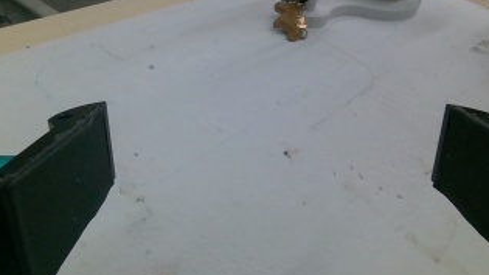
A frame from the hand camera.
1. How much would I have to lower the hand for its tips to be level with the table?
126 mm
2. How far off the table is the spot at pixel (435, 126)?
0 mm
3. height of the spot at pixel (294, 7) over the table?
20 mm
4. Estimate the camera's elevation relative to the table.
206 mm
